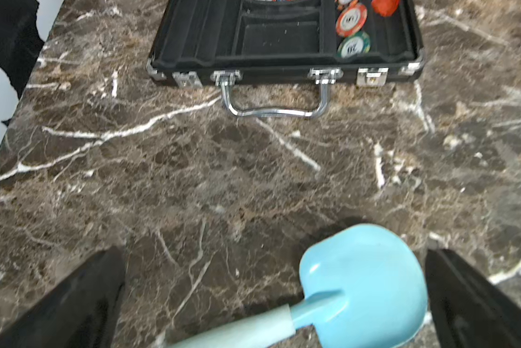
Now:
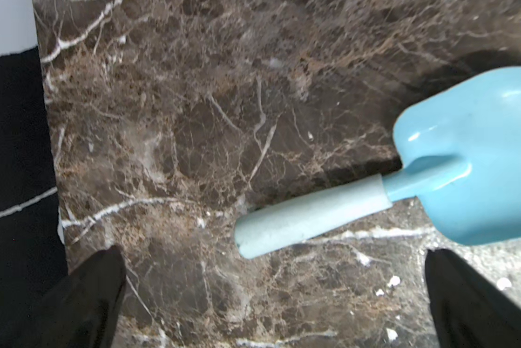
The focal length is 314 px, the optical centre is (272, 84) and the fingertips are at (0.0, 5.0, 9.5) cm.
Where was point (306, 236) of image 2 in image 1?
out of view
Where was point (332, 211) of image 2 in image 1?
[249, 335]
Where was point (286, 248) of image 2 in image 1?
out of view
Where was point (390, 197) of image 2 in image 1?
[295, 323]
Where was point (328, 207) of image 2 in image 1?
[246, 331]
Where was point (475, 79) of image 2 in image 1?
[349, 230]
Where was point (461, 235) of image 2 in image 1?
out of view
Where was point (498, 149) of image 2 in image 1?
[366, 286]
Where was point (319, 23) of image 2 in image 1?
[256, 184]
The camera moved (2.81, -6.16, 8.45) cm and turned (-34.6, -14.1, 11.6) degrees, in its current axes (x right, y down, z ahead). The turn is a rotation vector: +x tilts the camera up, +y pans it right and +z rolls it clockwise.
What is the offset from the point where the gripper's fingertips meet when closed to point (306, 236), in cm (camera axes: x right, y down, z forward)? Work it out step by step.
In image 1: out of view, so can't triangulate
Depth by eye ≈ 18.8 cm
Right of the camera ≈ 2.1 cm
Down from the camera ≈ 8.5 cm
From the fingertips = (right, down, depth) - fingertips = (2.1, 8.5, 18.8) - (0.0, 5.0, 9.5) = (2.1, 3.5, 9.3) cm
Between the fingers? no
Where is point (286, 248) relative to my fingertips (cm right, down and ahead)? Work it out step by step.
In image 1: out of view, so can't triangulate
Depth by eye ≈ 21.6 cm
Right of the camera ≈ 1.0 cm
Down from the camera ≈ 10.5 cm
From the fingertips = (right, down, depth) - fingertips = (1.0, 10.5, 21.6) - (0.0, 5.0, 9.5) = (1.0, 5.5, 12.1) cm
Between the fingers? no
